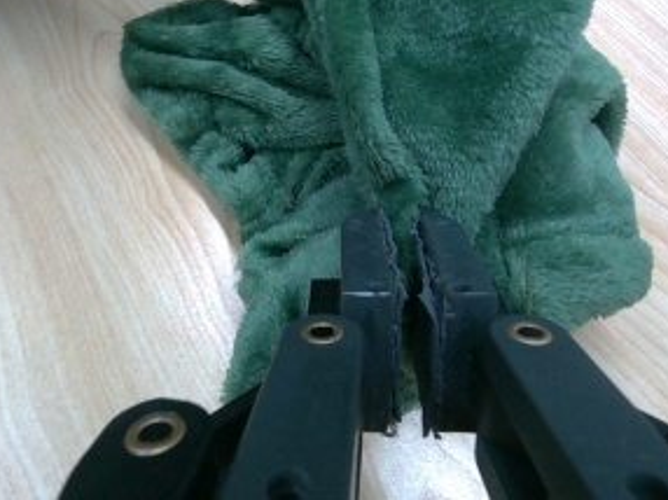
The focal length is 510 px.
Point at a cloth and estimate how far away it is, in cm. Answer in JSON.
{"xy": [405, 87], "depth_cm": 11.0}
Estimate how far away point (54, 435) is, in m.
0.13
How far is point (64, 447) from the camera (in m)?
0.13
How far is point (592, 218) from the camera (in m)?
0.12
